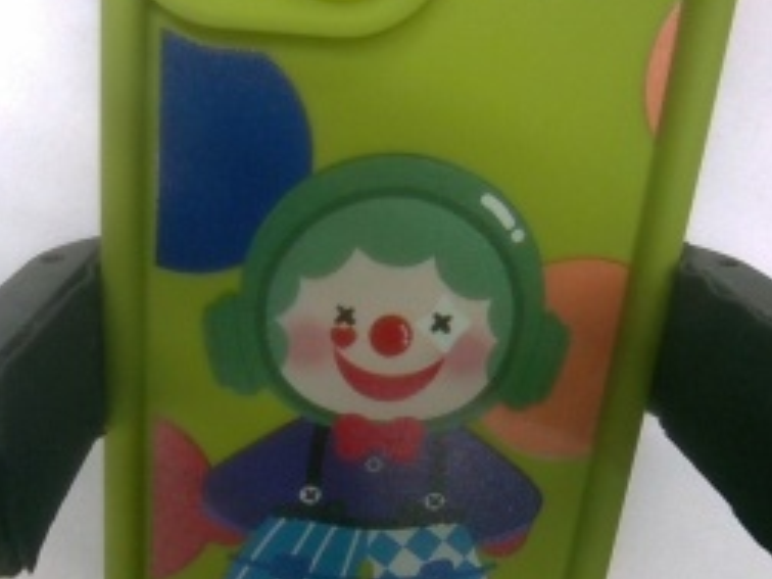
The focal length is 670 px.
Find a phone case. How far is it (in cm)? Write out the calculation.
Position in the image: (421, 32)
Edge pixels: (105, 223), (684, 223)
Size in the image = 684 - 105 = 579 px
Real size ≈ 6.8 cm
Depth = focal length · real size / size in the image = 670 · 6.8 / 579 = 7.9 cm
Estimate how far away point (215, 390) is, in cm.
8.3
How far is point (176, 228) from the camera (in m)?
0.078
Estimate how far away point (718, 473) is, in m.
0.077
